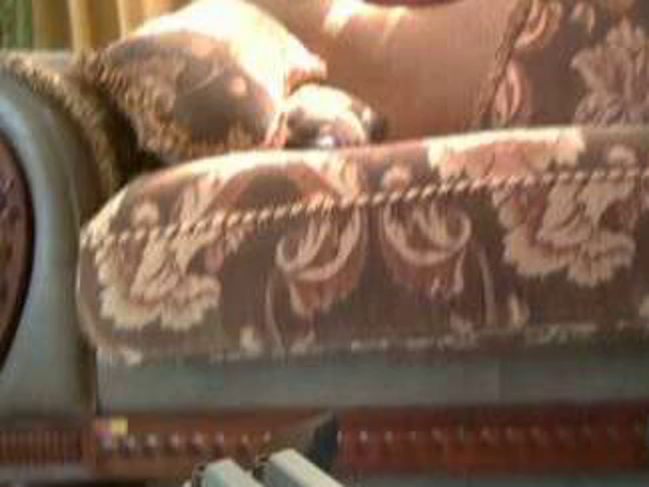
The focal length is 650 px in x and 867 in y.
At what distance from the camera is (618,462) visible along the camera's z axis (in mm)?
943

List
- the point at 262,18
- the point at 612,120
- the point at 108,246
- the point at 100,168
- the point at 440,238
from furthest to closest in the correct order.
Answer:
the point at 262,18 → the point at 612,120 → the point at 100,168 → the point at 108,246 → the point at 440,238

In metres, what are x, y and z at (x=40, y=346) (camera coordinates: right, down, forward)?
(-0.449, 0.124, 1.165)

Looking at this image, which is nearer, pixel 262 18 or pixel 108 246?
pixel 108 246

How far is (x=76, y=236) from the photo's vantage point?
112.2 cm

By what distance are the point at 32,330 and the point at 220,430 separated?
328mm

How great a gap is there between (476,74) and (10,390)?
1157mm

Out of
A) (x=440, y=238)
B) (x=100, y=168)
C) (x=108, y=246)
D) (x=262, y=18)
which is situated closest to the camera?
(x=440, y=238)

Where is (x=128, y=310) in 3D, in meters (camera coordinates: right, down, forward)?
(-0.280, 0.073, 1.034)

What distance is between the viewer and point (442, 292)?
2.983 feet

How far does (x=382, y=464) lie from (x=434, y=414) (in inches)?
4.03

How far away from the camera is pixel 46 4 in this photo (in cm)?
283.4

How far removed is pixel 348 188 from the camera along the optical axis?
959mm

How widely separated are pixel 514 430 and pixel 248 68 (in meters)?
0.701

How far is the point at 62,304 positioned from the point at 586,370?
83.4 cm

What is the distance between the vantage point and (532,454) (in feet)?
3.224

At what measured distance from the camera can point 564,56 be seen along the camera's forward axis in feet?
4.561

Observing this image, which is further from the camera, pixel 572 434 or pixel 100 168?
pixel 100 168

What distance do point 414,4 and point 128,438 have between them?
3.729 ft

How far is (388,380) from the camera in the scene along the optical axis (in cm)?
103.6

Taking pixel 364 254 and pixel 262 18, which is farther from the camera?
pixel 262 18

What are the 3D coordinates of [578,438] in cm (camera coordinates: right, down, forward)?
(39.4, 22.9, 96.5)

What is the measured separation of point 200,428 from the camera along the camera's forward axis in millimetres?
1122
